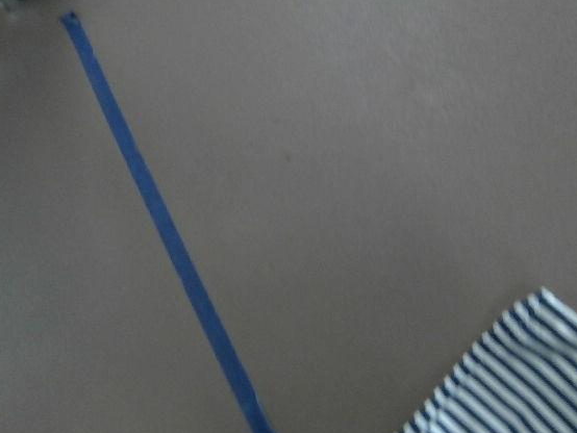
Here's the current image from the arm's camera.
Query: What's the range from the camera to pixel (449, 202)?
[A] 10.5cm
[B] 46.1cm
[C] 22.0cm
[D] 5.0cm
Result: [C]
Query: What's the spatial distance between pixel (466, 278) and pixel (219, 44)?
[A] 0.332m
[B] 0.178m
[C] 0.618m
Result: [B]
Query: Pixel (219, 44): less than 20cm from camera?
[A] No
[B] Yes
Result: [A]
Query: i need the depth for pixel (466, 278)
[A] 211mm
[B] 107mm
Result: [A]
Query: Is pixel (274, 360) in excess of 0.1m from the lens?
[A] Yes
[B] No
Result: [A]
